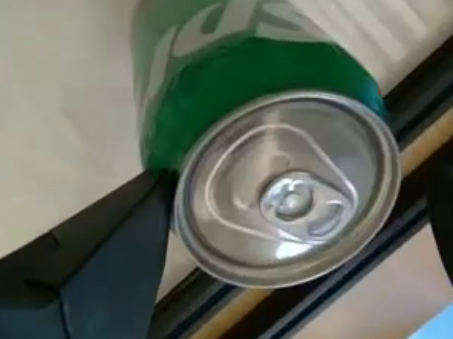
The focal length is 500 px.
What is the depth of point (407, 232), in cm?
28.0
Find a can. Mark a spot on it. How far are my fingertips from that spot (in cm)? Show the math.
Where the fingertips would meet: at (300, 193), depth ≈ 10.9 cm
Can: at (260, 106), depth ≈ 10.1 cm
Ahead = object depth − fingertip depth = 10.1 − 10.9 = -0.8 cm
Right of the fingertips ≈ -0.9 cm
Down from the fingertips ≈ -1.9 cm
Straight-line distance = √(ahead² + right² + down²) = √((-0.8)² + (-0.9)² + (-1.9)²) = 2.2 cm
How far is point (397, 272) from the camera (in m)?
0.321
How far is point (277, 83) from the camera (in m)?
0.103
